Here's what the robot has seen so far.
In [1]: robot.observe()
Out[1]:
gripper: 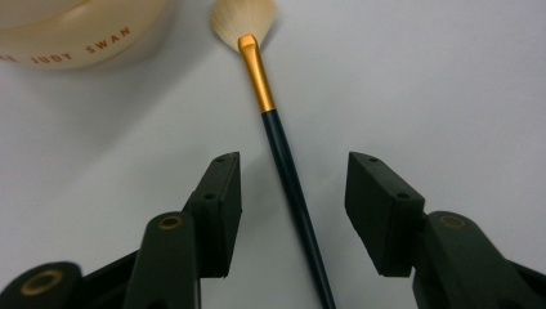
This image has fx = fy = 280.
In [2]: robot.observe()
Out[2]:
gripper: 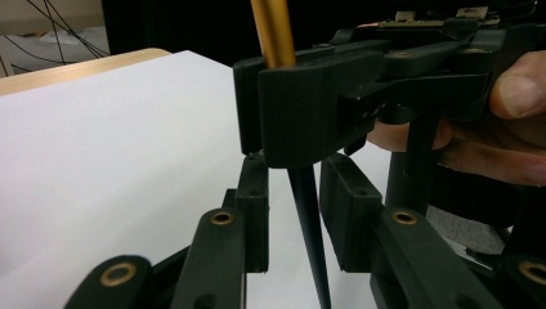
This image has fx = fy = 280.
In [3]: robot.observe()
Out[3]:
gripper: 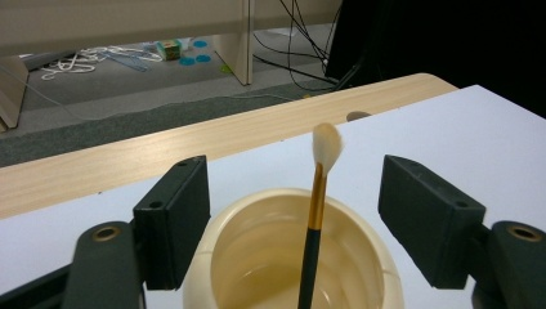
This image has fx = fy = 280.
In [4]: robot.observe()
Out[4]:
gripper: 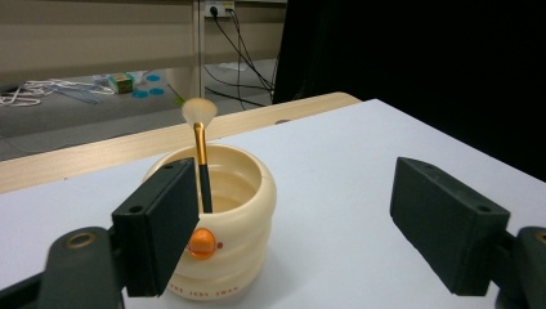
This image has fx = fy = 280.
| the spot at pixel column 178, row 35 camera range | 1.47 meters |
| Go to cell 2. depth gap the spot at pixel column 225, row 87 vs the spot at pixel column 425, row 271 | 0.45 meters |
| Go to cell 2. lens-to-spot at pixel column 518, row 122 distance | 0.12 meters |
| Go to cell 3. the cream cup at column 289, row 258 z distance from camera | 0.20 meters |
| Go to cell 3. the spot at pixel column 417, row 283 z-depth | 0.23 meters |
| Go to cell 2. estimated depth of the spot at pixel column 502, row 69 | 0.08 meters |
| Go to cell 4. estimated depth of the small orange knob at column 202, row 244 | 0.18 meters |
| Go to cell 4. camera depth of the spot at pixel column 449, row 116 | 0.95 meters |
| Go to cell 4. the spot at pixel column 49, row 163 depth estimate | 0.37 meters |
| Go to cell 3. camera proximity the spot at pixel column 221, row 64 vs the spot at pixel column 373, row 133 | The spot at pixel column 373, row 133 |
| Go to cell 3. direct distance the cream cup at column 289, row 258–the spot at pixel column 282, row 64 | 1.89 meters |
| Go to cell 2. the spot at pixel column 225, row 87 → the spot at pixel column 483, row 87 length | 0.47 meters |
